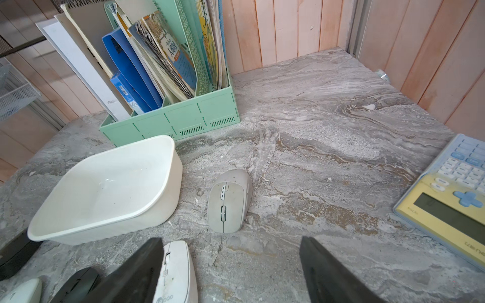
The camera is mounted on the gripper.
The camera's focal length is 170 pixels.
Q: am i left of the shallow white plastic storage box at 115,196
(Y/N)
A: N
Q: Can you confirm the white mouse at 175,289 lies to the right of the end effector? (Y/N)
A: N
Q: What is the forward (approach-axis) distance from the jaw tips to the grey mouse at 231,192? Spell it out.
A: One hundred forty-three millimetres
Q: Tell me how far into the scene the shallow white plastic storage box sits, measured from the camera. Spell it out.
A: Three hundred seventy millimetres
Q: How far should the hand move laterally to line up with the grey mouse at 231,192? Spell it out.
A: Left by nine millimetres
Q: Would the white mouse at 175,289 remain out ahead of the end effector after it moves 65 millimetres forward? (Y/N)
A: N
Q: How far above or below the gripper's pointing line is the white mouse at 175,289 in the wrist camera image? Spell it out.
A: Down by one hundred thirty-seven millimetres
